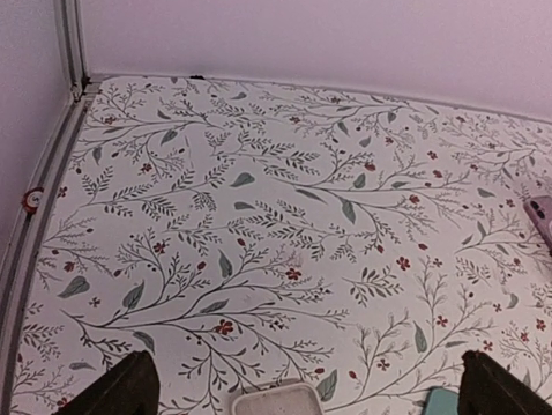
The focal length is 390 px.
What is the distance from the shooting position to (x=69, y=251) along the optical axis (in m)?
0.37

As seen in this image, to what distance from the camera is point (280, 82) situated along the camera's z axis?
625 mm

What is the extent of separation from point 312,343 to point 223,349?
0.269ft

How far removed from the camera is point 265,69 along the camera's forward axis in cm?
61.0

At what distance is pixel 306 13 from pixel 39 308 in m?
0.52

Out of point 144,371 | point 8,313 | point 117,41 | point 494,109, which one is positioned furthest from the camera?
point 494,109

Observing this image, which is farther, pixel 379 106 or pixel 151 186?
pixel 379 106

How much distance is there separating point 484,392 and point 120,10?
0.61m

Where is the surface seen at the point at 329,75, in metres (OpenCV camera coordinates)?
(0.088, -0.220, 0.628)

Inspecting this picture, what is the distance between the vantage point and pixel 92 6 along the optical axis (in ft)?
1.60

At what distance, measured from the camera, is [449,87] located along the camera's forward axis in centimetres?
66.1

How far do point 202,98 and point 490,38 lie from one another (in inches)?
19.89

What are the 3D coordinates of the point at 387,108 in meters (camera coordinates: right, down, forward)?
(0.182, -0.162, 0.611)

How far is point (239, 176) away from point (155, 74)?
0.873 ft

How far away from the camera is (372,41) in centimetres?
58.0

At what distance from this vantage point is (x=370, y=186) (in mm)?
493

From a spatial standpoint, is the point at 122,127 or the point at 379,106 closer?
the point at 122,127

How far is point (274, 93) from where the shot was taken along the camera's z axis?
58.6 centimetres

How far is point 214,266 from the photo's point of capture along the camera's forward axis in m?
0.39

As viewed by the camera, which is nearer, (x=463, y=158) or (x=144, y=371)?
(x=144, y=371)

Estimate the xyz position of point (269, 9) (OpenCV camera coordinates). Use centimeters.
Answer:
(-1.3, -28.9, 52.8)

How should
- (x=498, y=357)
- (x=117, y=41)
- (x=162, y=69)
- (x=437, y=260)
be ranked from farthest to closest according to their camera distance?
(x=162, y=69) → (x=117, y=41) → (x=437, y=260) → (x=498, y=357)

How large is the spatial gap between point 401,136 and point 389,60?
0.15 m
